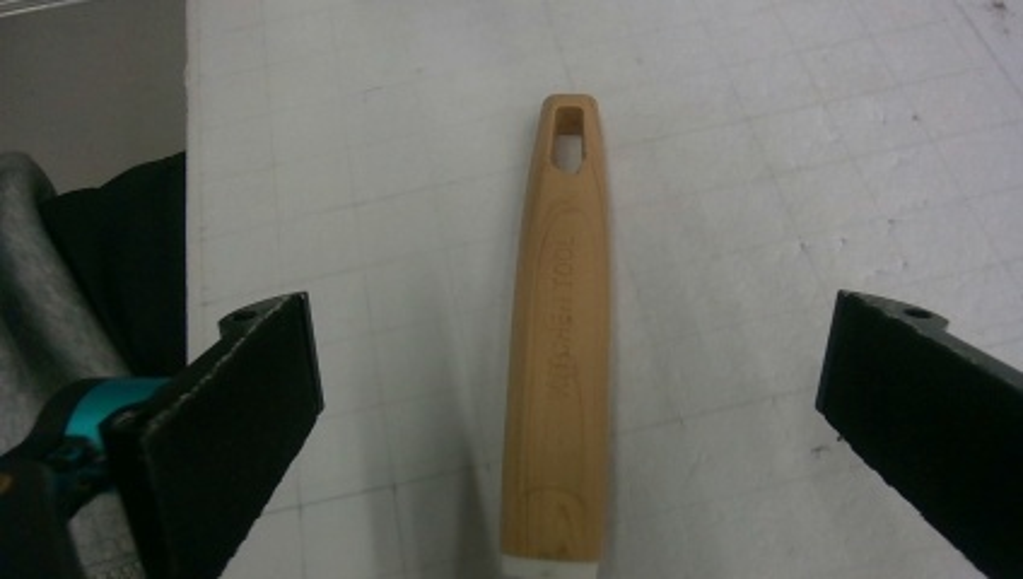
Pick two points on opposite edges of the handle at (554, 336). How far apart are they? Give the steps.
Actual size ≈ 2.2 cm
Opposite edges: (511, 335), (610, 338)
Size in pixels = √((610 − 511)² + (338 − 335)²) = 99 px
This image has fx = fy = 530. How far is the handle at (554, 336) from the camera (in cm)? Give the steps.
Distance from the camera = focal length × actual size / size in pixels = 530 × 2.2 / 99 = 11.8 cm
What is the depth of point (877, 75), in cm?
15.7
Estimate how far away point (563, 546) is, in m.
0.102
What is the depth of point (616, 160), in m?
0.152
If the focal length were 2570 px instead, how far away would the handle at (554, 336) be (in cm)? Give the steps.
Distance from the camera = focal length × actual size / size in pixels = 2570 × 2.2 / 99 = 57.1 cm
